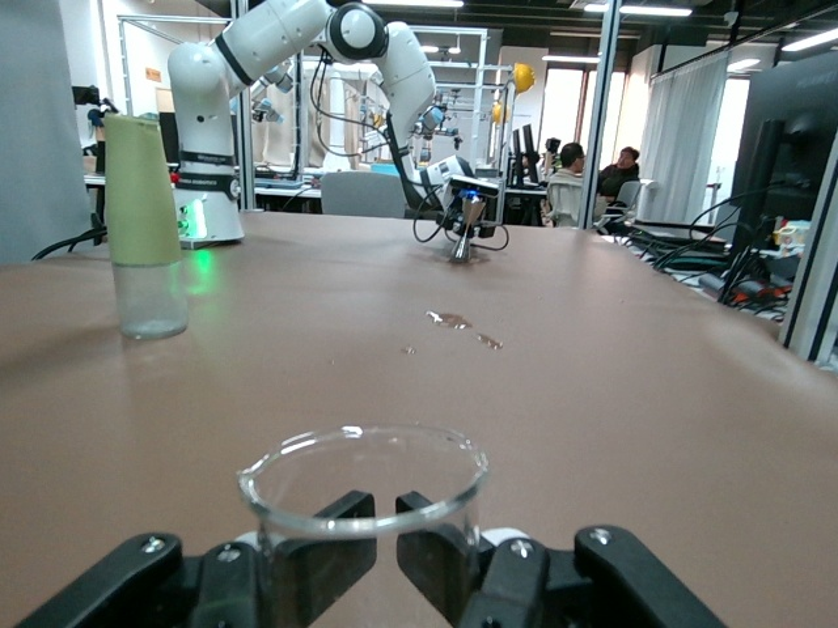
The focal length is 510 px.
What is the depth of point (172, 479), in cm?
33.3
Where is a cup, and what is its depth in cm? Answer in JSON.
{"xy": [364, 509], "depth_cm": 13.6}
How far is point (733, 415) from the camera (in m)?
0.462
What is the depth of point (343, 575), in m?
0.103
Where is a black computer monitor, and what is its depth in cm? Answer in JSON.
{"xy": [790, 124], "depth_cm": 104.4}
